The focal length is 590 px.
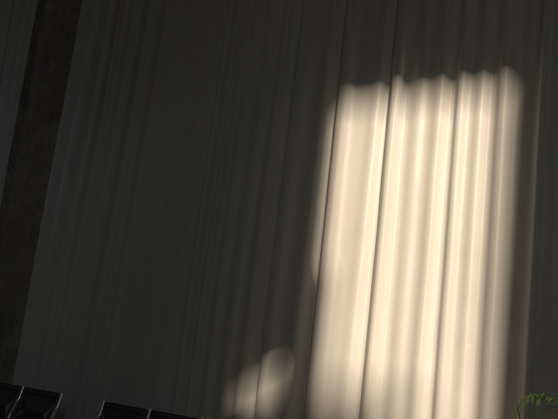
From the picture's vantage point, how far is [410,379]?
5358 mm

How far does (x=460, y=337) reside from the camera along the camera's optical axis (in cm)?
529

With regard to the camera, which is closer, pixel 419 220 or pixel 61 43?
pixel 419 220

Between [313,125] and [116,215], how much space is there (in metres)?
2.82

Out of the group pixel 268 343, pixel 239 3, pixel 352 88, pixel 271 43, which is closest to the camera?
pixel 268 343

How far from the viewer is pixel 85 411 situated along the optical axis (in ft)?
22.3

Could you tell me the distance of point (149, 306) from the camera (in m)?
6.83

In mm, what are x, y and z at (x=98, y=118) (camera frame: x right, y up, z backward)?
(-2426, 1215, -8038)

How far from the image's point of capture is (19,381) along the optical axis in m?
7.40

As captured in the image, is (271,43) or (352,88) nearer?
(352,88)

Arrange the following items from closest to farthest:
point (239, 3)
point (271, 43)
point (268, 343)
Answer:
1. point (268, 343)
2. point (271, 43)
3. point (239, 3)

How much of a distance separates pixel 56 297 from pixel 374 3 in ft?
17.3

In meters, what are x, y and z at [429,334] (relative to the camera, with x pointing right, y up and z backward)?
(1.41, -1.16, -5.46)

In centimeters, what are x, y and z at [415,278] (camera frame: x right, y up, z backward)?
(131, -66, -565)

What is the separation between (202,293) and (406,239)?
232 centimetres

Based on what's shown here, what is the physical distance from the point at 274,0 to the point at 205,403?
186 inches

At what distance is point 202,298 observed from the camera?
651cm

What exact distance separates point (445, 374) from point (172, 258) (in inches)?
132

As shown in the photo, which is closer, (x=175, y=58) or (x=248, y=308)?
(x=248, y=308)

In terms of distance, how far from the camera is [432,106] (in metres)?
6.07

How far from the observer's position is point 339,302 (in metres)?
5.90

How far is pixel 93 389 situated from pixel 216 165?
309 centimetres

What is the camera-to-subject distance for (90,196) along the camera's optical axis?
7670 mm
